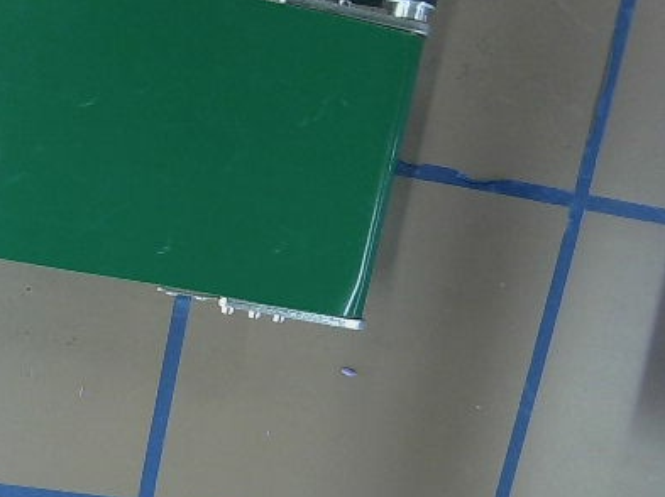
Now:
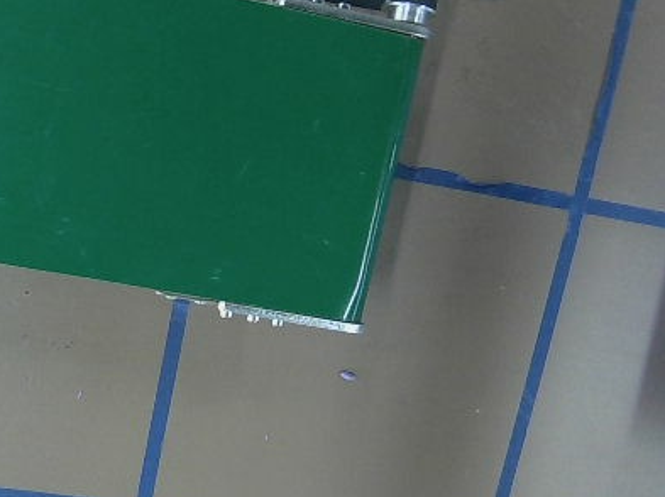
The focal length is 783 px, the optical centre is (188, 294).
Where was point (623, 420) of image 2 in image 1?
[623, 416]
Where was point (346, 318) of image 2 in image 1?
[346, 314]
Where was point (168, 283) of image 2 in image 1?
[169, 278]
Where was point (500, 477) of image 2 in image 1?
[500, 474]
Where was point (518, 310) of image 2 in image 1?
[519, 306]
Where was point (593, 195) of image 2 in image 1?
[593, 192]
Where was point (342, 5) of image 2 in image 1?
[343, 2]
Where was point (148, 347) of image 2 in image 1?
[149, 344]
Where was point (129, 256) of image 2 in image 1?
[130, 252]
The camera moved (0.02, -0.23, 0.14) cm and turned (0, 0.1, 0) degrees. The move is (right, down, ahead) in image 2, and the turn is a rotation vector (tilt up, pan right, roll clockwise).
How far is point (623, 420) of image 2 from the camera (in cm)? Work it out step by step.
Match in image 1: (623, 416)
Lens distortion: small
Without the rotation = (623, 416) rotated by (0, -0.1, 0) degrees = (621, 416)
Parallax in y = 416 - 420 = -4 px, too small to triangulate
Estimated depth ~ 52.9 cm
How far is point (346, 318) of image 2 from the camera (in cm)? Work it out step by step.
Match in image 1: (346, 314)
Lens distortion: small
Without the rotation = (346, 314) rotated by (0, -0.1, 0) degrees = (345, 314)
Parallax in y = 314 - 318 = -4 px, too small to triangulate
Estimated depth ~ 41.7 cm
